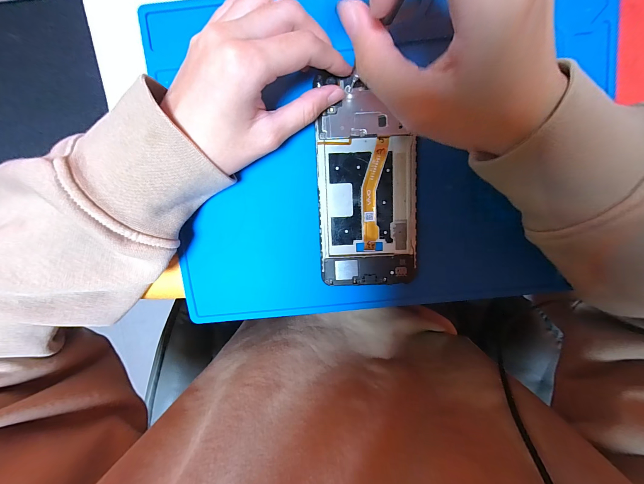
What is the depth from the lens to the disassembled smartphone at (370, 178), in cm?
19.4
